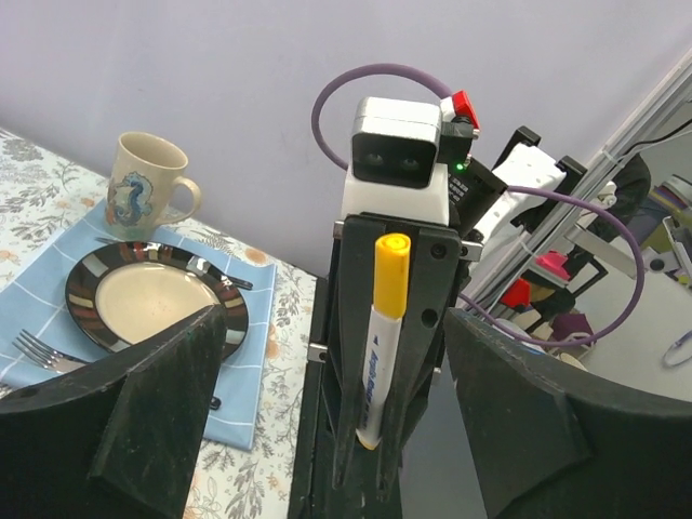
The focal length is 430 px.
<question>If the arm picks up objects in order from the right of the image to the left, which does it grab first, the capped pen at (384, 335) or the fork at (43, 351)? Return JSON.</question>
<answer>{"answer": "the capped pen"}</answer>
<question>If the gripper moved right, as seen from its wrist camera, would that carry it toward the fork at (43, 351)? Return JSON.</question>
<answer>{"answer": "no"}</answer>
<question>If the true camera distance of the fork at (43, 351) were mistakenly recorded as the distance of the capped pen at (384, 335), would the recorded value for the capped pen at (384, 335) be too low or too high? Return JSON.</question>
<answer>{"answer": "too high"}</answer>
